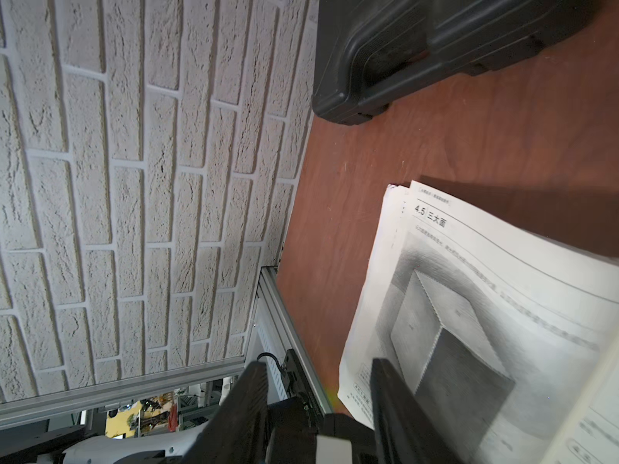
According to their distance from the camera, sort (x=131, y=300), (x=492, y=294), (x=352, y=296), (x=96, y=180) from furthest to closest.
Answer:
(x=131, y=300), (x=96, y=180), (x=352, y=296), (x=492, y=294)

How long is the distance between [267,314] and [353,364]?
1.013 ft

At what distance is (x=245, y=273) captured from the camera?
2.080ft

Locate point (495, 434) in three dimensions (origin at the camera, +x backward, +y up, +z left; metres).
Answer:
(-0.178, -0.132, -0.131)

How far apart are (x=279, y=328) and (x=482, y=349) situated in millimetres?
419

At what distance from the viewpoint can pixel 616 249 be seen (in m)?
0.132

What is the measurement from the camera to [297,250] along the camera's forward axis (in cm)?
48.6

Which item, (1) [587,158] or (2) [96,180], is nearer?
(1) [587,158]

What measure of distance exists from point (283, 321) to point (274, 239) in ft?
0.593

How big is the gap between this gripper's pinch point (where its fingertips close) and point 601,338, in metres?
0.152

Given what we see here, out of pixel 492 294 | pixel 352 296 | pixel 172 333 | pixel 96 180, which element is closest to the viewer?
pixel 492 294

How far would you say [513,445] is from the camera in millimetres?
168

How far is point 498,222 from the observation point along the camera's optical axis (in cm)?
17.1

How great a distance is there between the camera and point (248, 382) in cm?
8.2

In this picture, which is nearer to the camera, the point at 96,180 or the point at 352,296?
the point at 352,296

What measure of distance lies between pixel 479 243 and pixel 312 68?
43.5 cm

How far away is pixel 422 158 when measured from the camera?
244mm

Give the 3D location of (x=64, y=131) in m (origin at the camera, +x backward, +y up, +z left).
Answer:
(-0.393, 0.136, 0.355)

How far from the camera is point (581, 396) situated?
0.138 metres

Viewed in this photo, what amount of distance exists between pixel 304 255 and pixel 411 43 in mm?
326

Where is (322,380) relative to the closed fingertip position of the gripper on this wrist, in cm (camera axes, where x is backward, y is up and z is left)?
(-30.5, -16.3, -1.6)

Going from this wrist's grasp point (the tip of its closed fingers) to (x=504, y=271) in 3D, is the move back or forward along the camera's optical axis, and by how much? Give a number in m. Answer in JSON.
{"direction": "forward", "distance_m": 0.071}

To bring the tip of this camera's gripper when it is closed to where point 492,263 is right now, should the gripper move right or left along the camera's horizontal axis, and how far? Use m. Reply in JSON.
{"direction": "right", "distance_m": 0.122}

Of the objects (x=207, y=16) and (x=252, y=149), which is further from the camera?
(x=252, y=149)

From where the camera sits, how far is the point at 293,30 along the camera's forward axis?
447mm

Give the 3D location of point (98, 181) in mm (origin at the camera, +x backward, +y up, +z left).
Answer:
(-435, 76, 340)

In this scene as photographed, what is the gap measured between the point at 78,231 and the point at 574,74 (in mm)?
635
